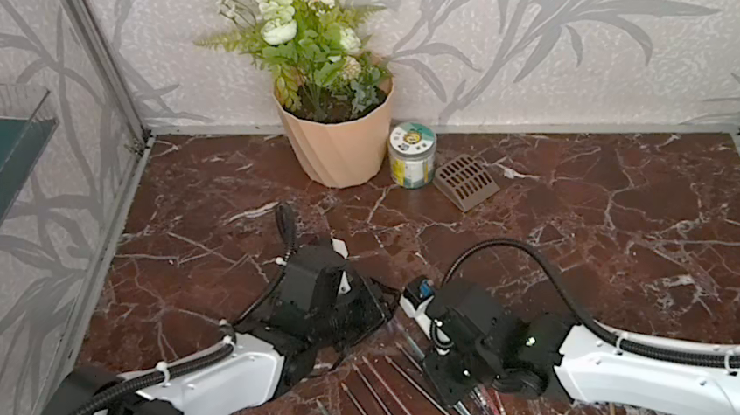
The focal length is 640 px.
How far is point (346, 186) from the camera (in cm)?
113.9
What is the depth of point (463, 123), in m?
1.27
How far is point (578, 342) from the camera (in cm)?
59.8
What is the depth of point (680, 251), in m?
1.06
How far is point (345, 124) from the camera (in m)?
1.00
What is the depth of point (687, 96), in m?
1.22
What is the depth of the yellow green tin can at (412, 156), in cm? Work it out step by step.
Edge pixels: (412, 123), (412, 189)
Actual size ≈ 11.5 cm
Size in the image = 189 - 123 = 66 px
Distance from the camera = focal length × actual size / size in the image = 640 × 11.5 / 66 = 111.5 cm
